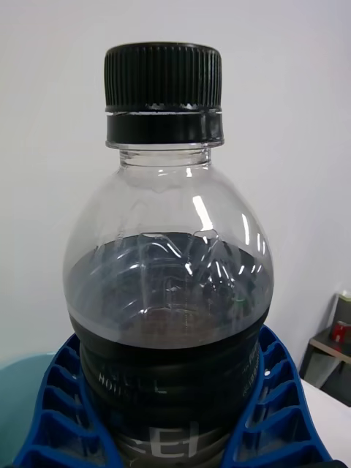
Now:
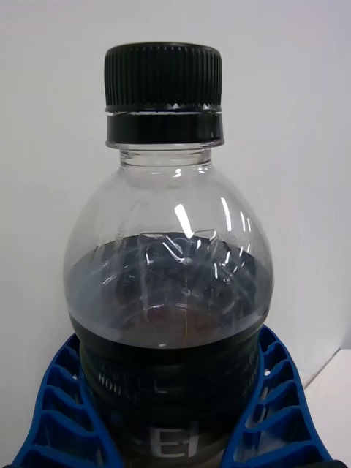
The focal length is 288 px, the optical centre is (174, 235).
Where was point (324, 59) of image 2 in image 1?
[269, 166]
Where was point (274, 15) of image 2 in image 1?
[247, 144]
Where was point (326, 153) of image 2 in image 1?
[263, 214]
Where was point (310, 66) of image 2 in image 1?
[261, 168]
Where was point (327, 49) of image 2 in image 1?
[271, 161]
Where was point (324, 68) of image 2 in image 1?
[268, 170]
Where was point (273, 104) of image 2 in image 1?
[240, 183]
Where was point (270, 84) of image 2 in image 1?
[240, 174]
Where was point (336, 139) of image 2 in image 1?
[270, 207]
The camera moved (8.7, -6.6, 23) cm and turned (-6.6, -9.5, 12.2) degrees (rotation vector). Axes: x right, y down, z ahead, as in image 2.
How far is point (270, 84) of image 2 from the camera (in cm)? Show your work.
In image 1: (240, 174)
Lens distortion: small
With the camera's turn undone = (240, 174) rotated by (6.6, 9.5, -12.2) degrees = (276, 115)
Disparity in y = 115 - 84 = 31 px
Pixels from centre = 115 - 235 = -120 px
Depth = (focal length · move down - pixels from centre · move ahead) / disparity = (288 · (-6.6) - (-120) · 23) / 31 = (-1900.8 - (-2760)) / 31 = 859.2 / 31 = 27.7 cm
